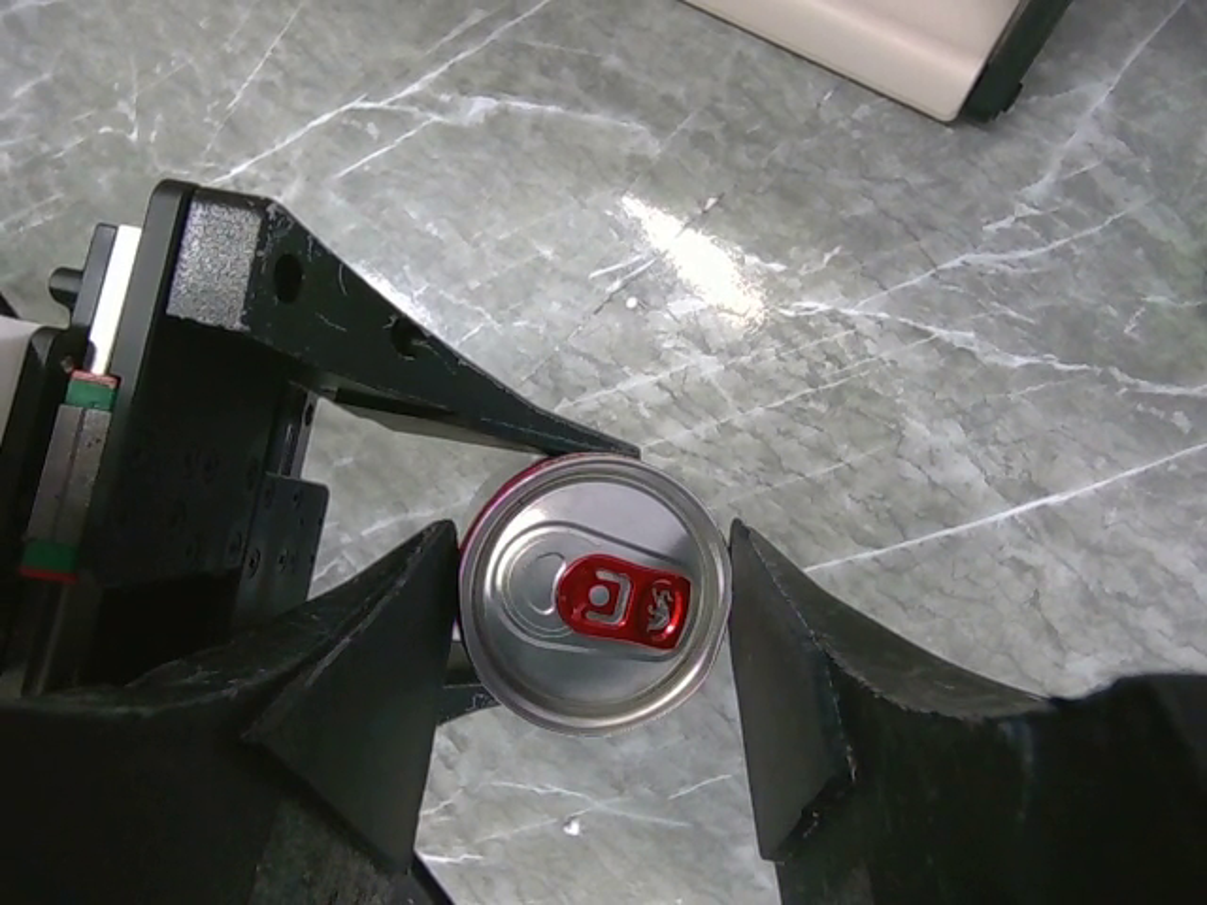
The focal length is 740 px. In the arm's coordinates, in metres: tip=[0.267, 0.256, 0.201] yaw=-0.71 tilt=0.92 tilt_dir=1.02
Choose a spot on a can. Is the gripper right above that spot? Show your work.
Can: at (593, 560)
Spot straight below the gripper: (591, 540)
Error right in the image: about 0.003 m
Error up in the image: about -0.003 m
Image right, in the arm's axes = (cos(yaw), sin(yaw)) = (cos(-0.71), sin(-0.71)) = (0.758, -0.652)
Image up, in the arm's axes = (-sin(yaw), cos(yaw)) = (0.652, 0.758)
Move = error right * image right + error up * image up = 0.003 * (0.758, -0.652) + (-0.003) * (0.652, 0.758) = (0.000, -0.004) m
New position = tip + move = (0.267, 0.256) + (0.000, -0.004) = (0.267, 0.252) m
Distance to move = sqrt(0.000^2 + (-0.004)^2) = 0.004 m
Lined up (within 0.02 m)? 0.004 < 0.02, so yes
